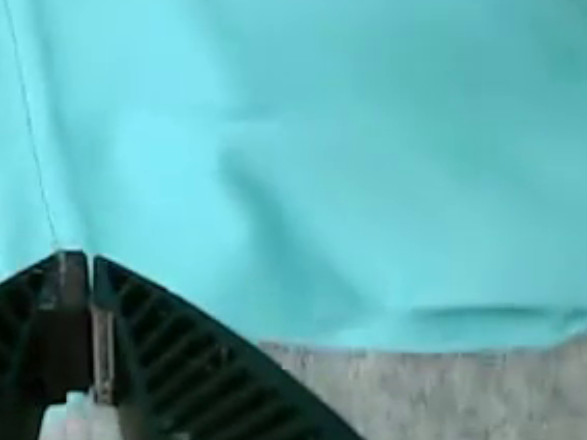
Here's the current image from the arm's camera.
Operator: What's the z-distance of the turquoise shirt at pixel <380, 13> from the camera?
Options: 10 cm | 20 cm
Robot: 20 cm
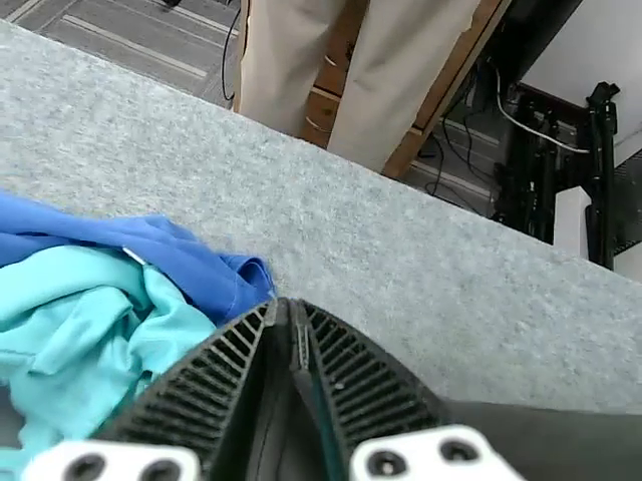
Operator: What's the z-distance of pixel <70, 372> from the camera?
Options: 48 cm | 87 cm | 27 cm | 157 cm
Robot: 27 cm
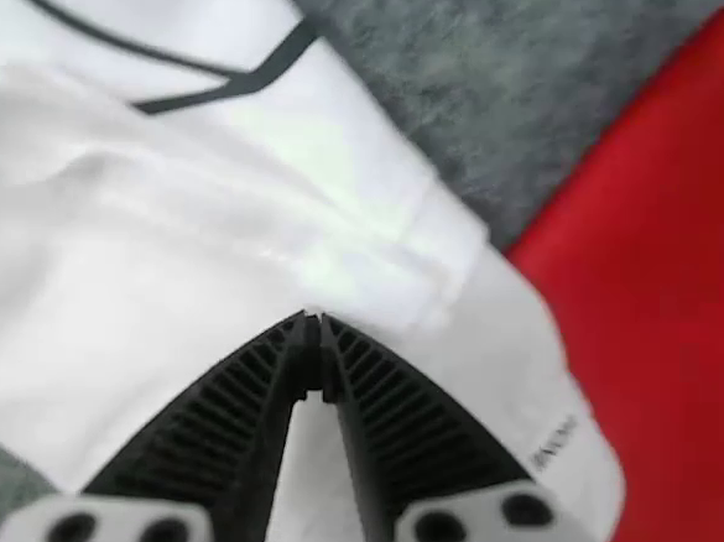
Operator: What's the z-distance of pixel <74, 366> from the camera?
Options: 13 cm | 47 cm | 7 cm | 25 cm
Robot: 13 cm
